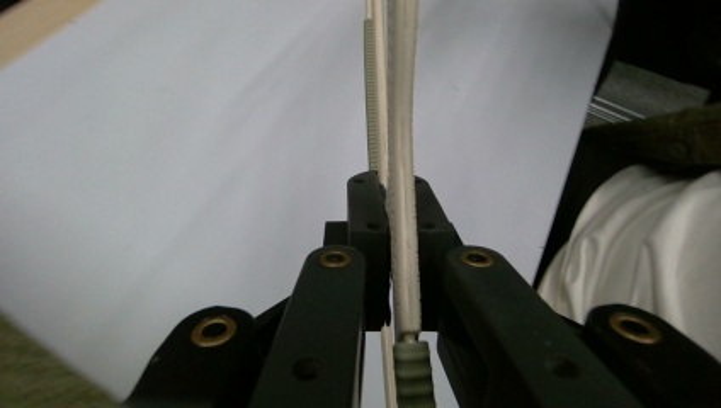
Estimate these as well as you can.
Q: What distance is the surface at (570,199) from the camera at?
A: 0.366 meters
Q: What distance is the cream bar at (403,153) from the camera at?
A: 0.079 meters
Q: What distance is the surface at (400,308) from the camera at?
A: 0.077 meters
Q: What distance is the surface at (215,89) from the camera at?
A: 0.336 meters
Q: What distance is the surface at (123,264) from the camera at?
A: 0.256 meters
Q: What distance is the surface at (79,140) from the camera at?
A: 0.303 meters
